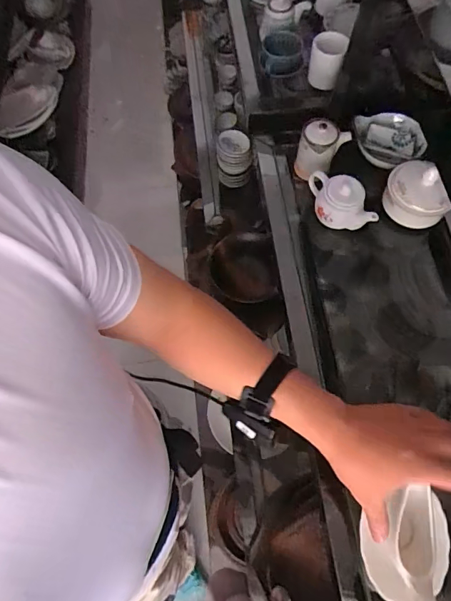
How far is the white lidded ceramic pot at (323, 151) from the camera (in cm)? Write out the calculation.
Opposite edges: (334, 124), (296, 176)
True span ≈ 10.7 cm
Span in pixels = √((334 - 296)² + (176 - 124)²) = 64 px
Focal length ≈ 430 px
Distance = focal length × true span / span in pixels = 430 × 10.7 / 64 = 71.9 cm
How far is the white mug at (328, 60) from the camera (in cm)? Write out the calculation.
Opposite edges: (336, 31), (315, 89)
True span ≈ 11.3 cm
Span in pixels = √((336 - 315)² + (89 - 31)²) = 62 px
Distance = focal length × true span / span in pixels = 430 × 11.3 / 62 = 78.4 cm
